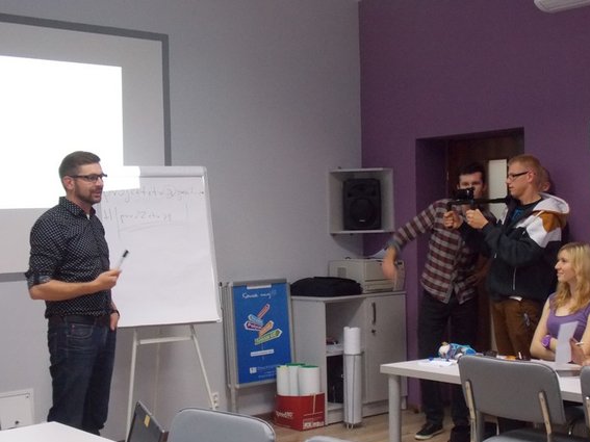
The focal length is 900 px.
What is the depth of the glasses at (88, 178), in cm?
425.0
